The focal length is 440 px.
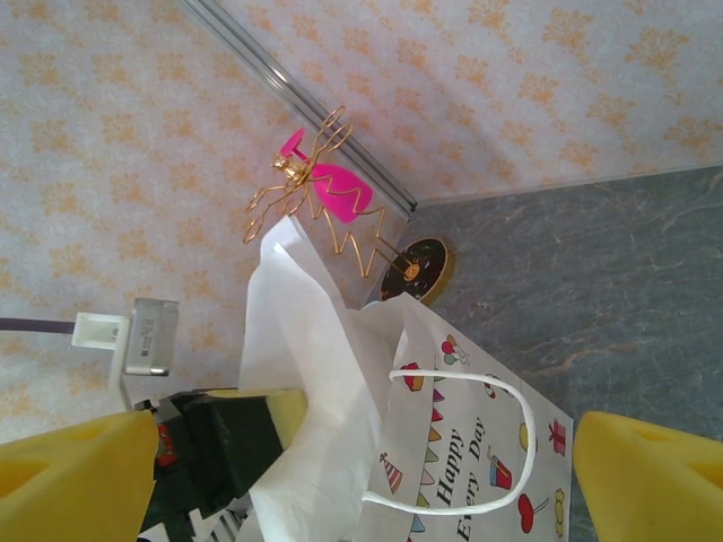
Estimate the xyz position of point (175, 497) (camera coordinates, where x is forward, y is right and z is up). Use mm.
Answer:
(216, -94, -114)

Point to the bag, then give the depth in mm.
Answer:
(486, 451), 345 mm

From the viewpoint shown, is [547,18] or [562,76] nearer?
[547,18]

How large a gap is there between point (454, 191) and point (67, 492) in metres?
0.882

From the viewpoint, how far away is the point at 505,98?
627 millimetres

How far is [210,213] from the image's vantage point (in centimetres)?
79.1

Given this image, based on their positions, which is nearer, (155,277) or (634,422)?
(634,422)

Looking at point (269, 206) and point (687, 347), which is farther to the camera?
point (269, 206)

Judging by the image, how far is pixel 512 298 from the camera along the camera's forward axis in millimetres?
625

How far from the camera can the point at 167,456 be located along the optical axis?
0.223 meters

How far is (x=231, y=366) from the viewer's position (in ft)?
2.701

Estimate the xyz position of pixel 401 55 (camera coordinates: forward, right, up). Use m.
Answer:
(0.656, 0.053, 0.316)

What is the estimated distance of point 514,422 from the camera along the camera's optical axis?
1.251 feet

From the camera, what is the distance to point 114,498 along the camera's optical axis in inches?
3.10

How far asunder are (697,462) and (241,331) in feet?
2.690

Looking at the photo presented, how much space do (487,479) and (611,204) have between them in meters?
0.432

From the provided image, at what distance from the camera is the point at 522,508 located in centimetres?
35.9

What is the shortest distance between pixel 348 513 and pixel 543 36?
539mm
